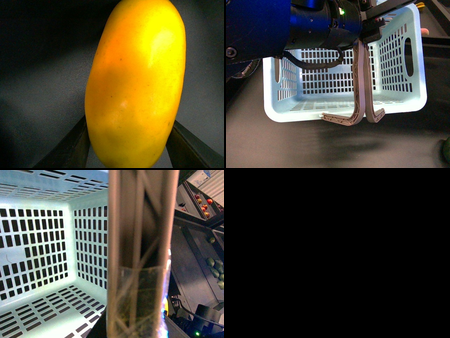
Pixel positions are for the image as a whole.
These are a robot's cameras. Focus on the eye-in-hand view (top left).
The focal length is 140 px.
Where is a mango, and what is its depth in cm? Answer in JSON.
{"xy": [134, 84], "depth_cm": 6.2}
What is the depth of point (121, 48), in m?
0.063
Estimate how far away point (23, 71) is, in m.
0.116
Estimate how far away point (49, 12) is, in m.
0.112
